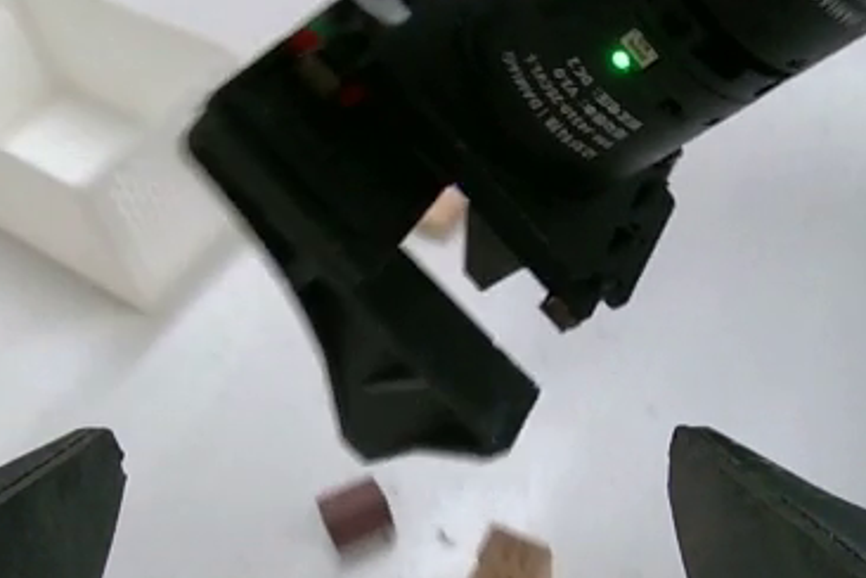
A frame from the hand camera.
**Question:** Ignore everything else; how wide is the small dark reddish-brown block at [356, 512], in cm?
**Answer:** 3.1 cm

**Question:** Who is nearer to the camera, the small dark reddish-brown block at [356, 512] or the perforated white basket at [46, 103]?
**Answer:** The small dark reddish-brown block

